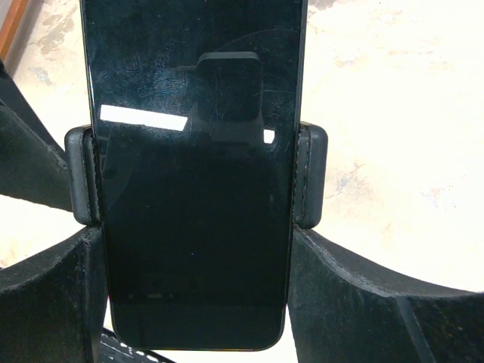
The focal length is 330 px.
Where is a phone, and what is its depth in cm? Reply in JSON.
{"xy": [193, 60], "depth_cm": 10.4}
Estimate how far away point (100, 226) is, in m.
0.122
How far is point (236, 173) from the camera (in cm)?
11.2
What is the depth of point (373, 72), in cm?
32.0
